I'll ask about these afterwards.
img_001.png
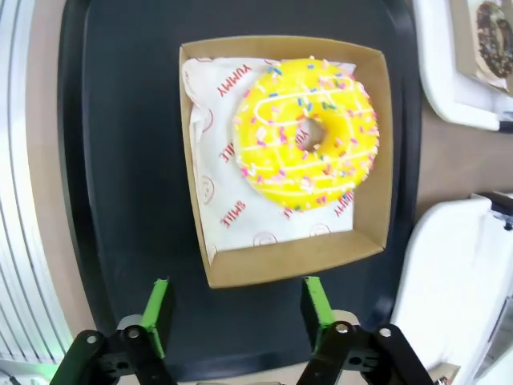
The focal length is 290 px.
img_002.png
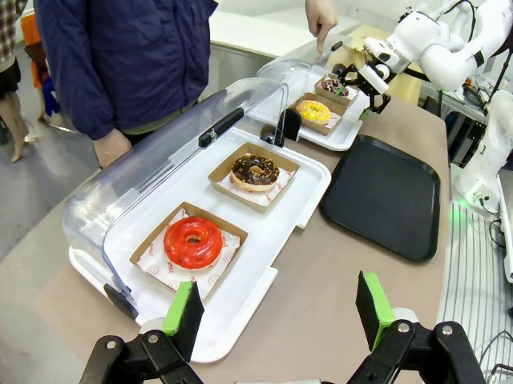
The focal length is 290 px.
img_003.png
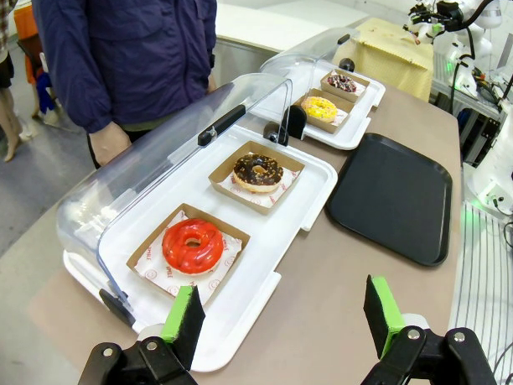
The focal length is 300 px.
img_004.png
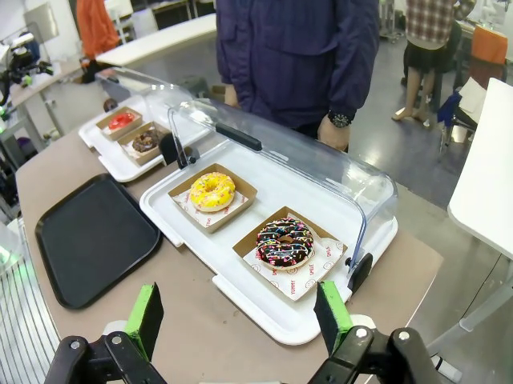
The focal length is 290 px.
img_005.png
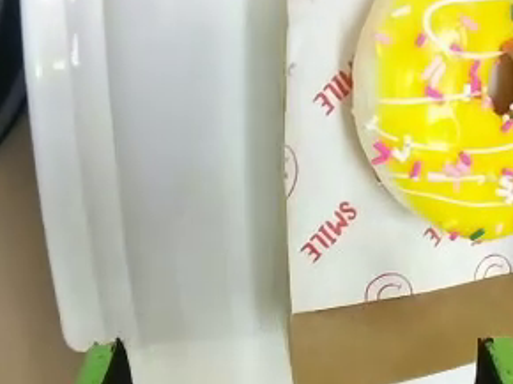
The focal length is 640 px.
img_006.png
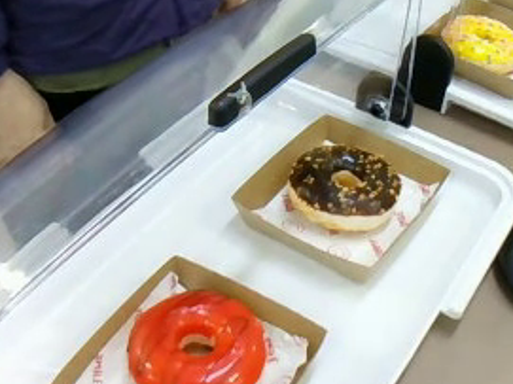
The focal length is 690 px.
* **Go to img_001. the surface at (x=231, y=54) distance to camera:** 162 millimetres
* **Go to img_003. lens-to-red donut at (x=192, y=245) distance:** 440 millimetres
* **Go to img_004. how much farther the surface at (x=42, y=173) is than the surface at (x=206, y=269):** 279 millimetres
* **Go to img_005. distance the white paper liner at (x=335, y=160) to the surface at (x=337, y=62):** 28 millimetres
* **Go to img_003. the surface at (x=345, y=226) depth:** 524 millimetres
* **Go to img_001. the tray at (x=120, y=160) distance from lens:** 173 millimetres
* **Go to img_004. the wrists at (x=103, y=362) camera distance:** 77 millimetres
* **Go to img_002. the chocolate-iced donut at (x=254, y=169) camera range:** 566 millimetres
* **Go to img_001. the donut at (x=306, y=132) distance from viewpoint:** 180 millimetres
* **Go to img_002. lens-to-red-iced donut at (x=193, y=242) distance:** 442 millimetres
